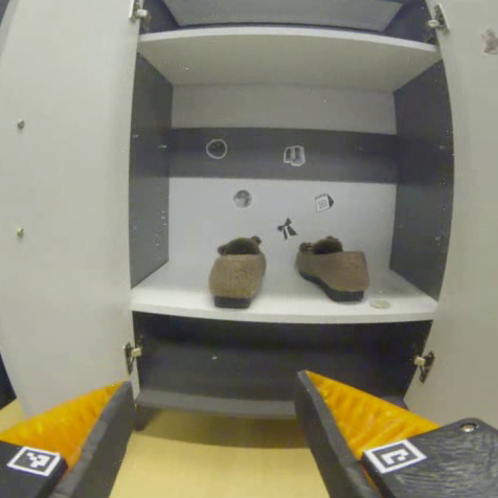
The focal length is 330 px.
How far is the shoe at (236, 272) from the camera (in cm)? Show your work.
Actual size ≈ 8.4 cm
Edge pixels: (210, 272), (264, 272)
Apparent size = 264 - 210 = 54 px
Depth = focal length * actual size / apparent size = 330 * 8.4 / 54 = 51.3 cm
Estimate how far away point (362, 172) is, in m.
0.697
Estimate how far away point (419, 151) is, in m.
0.551
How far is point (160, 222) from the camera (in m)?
0.734
